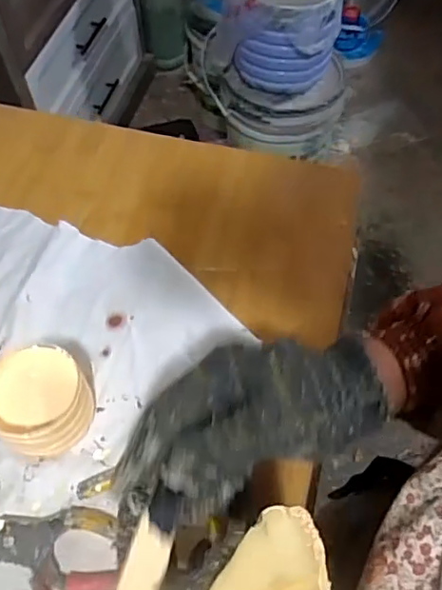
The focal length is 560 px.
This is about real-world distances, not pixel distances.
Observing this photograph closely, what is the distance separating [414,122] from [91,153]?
1.53 meters

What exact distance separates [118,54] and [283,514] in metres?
1.56

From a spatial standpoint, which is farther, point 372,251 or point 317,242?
point 372,251

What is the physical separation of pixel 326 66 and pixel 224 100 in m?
0.24

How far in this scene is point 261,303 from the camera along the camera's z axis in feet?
1.52

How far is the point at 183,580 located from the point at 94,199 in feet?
1.19

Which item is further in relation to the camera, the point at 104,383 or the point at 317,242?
the point at 317,242

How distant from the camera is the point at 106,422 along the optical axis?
1.358 ft

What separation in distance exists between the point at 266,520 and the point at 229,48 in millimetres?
1192

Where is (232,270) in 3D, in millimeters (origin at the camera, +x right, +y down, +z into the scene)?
(11, -22, 479)

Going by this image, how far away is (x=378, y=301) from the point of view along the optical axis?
137.4cm

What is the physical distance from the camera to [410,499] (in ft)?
0.84

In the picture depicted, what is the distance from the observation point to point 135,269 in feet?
1.57

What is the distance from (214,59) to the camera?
50.62 inches

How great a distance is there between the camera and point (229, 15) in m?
1.20

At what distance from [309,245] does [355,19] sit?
1484 millimetres

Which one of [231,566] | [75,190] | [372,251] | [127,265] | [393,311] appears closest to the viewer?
[231,566]

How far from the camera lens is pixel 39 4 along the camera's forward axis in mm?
1173

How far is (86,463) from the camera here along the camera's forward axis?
0.40 metres

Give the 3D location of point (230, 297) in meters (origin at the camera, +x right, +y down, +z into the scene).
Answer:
(0.009, 0.001, 0.469)

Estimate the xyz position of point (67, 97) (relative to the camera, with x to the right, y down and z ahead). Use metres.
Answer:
(-0.387, -0.502, 1.414)

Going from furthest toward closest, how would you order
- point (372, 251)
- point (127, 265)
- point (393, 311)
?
1. point (372, 251)
2. point (127, 265)
3. point (393, 311)

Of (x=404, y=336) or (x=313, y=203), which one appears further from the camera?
(x=313, y=203)
